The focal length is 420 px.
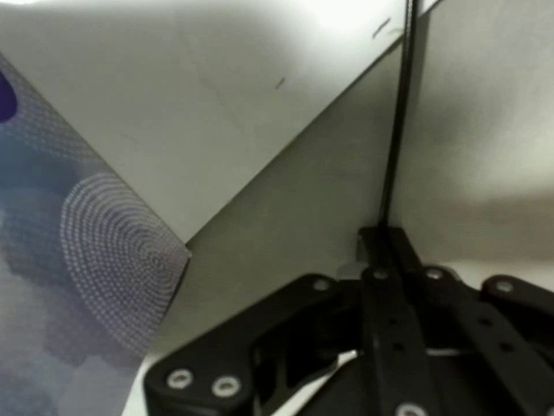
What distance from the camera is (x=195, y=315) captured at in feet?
0.68

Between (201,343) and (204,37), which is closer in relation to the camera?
(201,343)

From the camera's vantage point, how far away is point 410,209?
0.17 meters

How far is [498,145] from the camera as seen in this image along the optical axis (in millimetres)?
153

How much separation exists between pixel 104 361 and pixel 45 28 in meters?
0.11

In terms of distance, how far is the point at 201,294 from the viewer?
0.20 meters

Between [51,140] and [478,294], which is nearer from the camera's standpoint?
[478,294]

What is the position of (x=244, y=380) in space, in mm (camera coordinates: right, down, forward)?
(-6, 35, 86)

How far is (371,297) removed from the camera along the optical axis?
10.9 cm

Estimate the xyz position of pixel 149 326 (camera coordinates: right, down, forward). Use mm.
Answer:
(-42, 40, 145)

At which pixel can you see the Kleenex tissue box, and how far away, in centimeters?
[55, 278], 12.1 centimeters

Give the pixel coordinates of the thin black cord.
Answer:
[398,125]

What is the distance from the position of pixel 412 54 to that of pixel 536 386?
0.348ft

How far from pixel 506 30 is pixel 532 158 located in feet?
0.16

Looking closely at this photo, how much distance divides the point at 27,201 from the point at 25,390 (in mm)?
52

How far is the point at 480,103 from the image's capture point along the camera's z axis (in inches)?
5.77

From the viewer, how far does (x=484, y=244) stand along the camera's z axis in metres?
0.17

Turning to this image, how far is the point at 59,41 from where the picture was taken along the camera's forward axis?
0.502ft

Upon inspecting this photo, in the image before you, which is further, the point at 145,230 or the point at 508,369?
the point at 145,230
